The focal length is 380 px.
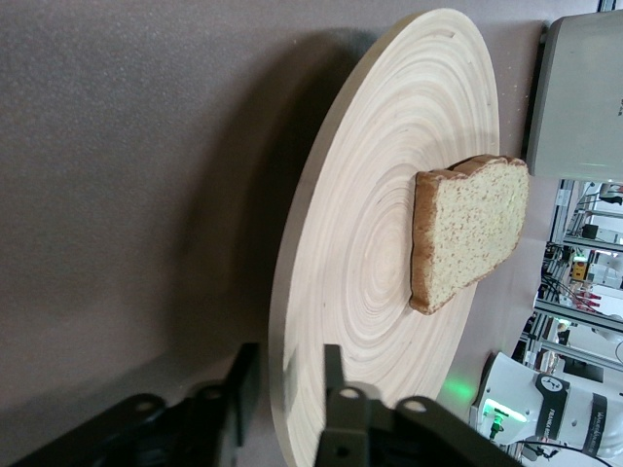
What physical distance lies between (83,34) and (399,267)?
9.20 inches

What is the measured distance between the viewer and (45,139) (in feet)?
0.348

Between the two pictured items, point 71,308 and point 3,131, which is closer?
point 3,131

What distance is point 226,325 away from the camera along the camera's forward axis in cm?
17.6

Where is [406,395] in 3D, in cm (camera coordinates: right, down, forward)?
(7.8, 13.4, 32.0)

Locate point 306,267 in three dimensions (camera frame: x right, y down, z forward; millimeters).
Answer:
(-3, 11, 146)

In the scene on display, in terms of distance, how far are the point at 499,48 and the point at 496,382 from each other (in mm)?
654

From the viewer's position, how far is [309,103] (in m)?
0.191

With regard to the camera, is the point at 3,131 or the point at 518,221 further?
the point at 518,221

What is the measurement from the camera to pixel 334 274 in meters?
0.210

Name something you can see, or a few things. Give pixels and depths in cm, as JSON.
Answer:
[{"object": "toast", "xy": [472, 229], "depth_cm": 31.0}, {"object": "plate", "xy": [389, 196], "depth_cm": 24.4}]

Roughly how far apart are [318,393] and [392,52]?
0.559 feet

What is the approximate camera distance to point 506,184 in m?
0.324

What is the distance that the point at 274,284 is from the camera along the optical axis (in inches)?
5.42

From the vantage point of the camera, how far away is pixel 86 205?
118 mm

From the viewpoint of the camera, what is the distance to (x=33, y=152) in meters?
0.105

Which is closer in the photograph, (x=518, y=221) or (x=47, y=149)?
(x=47, y=149)

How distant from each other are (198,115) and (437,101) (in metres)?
0.168
